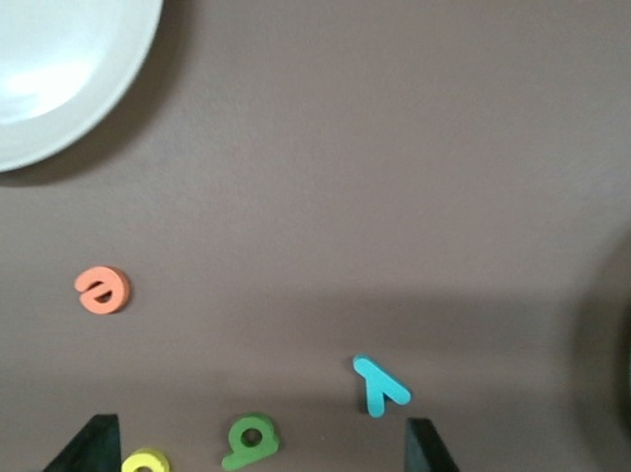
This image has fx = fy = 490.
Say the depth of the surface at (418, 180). 26.1 cm
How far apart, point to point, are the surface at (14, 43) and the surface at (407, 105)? 21.4 cm
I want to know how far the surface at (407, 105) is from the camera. 26.0 cm
